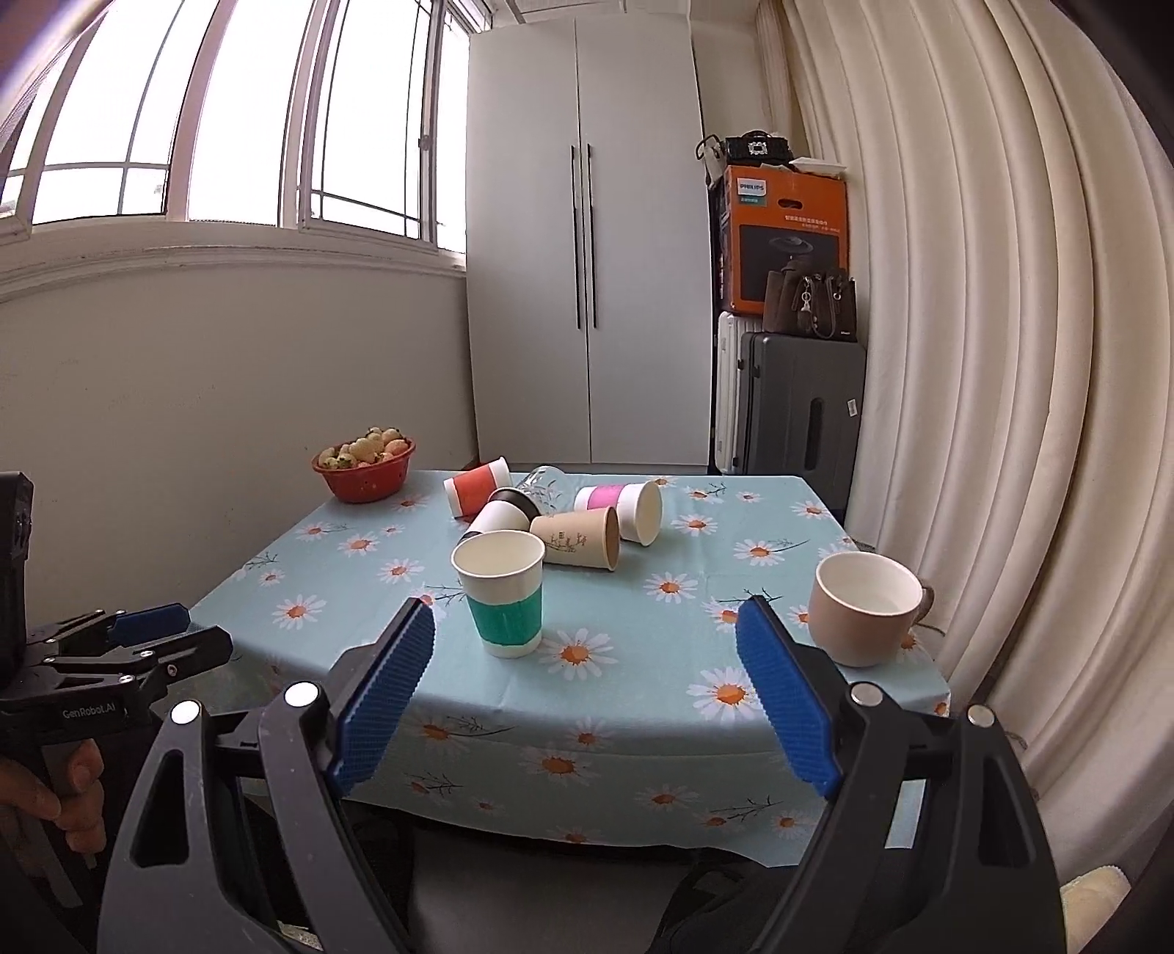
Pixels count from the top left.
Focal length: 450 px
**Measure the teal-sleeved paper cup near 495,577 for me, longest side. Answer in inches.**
Around 4.2 in

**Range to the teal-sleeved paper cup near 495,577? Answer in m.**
Around 0.321 m

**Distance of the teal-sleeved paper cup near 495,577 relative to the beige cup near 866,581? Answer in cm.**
Around 32.3 cm

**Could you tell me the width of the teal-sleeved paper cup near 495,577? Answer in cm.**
Around 6.1 cm

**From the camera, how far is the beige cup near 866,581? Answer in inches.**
Around 13.6 in

